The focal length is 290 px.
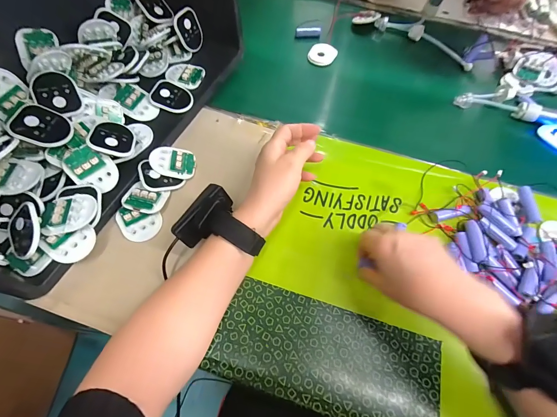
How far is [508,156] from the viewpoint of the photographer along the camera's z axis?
1.800ft

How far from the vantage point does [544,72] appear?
21.51 inches

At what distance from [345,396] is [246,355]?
105 millimetres

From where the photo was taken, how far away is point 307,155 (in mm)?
317

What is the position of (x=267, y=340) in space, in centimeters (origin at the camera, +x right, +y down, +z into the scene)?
(-1.2, 14.0, 31.2)

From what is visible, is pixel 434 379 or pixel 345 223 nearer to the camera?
pixel 434 379

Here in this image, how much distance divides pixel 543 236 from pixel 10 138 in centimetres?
65.0

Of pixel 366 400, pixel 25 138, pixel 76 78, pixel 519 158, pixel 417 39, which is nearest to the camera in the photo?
pixel 366 400

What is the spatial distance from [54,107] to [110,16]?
0.170 metres

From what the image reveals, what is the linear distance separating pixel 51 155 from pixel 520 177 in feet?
2.434

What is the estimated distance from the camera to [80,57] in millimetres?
395

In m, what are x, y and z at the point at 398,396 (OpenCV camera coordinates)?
(0.118, 0.186, 0.290)

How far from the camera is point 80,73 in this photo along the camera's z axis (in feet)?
1.401

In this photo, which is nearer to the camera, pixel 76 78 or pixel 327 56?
pixel 76 78

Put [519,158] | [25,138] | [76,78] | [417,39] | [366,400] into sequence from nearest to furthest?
[366,400] → [25,138] → [76,78] → [519,158] → [417,39]

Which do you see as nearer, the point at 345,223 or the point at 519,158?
the point at 345,223

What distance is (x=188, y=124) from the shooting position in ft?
1.481

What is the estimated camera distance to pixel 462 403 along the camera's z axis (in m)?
0.305

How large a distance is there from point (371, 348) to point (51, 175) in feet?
1.399

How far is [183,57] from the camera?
49.9cm

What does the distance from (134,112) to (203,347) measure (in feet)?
1.080

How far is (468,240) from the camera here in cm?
35.8

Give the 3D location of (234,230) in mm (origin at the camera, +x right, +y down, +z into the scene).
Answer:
(-42, 22, 285)
